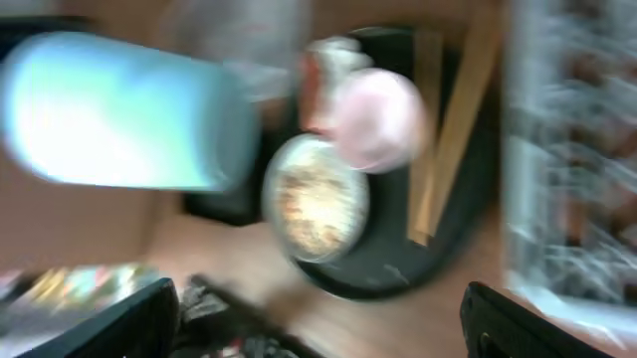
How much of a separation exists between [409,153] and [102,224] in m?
0.85

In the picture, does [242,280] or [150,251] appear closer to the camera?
[242,280]

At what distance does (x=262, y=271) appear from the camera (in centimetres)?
57.9

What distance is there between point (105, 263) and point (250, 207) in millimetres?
602

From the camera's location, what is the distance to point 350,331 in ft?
1.44

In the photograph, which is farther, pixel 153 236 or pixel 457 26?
pixel 153 236

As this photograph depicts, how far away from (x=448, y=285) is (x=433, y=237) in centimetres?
5.4

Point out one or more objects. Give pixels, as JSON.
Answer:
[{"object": "cup", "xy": [120, 110]}]

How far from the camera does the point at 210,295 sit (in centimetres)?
65.1

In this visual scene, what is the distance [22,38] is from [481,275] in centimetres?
40.3

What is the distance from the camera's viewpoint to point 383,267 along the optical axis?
408 millimetres

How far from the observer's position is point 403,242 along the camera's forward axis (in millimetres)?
391

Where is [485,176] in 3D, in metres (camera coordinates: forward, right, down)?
(0.333, 0.176, -0.002)

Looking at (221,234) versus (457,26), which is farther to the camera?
(221,234)

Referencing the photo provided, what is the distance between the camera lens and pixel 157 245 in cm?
90.4

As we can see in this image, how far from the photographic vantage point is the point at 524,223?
8.83 inches

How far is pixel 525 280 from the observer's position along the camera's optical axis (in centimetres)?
22.3

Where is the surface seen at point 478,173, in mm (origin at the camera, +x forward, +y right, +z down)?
(338, 171, -5)
